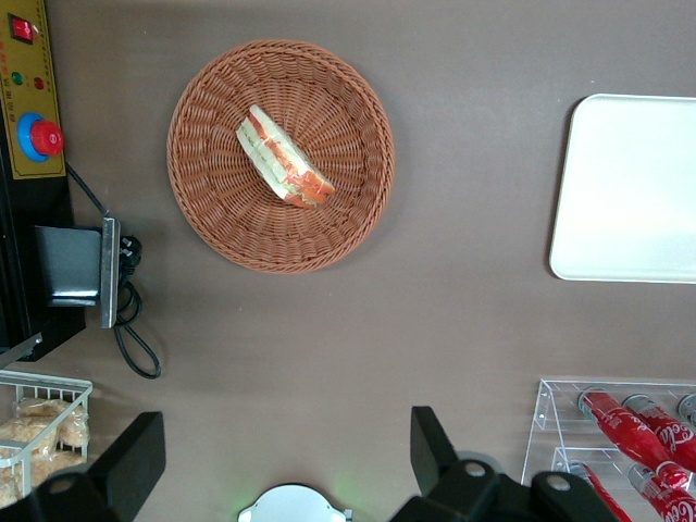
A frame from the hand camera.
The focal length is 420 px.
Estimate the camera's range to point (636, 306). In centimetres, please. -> Close to 65.4cm.
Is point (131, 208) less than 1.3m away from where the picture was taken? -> yes
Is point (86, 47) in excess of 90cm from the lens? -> no
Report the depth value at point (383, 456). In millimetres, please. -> Approximately 711mm.
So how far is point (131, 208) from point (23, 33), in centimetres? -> Roughly 22.9cm in a straight line.
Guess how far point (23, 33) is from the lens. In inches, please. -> Approximately 19.3in.
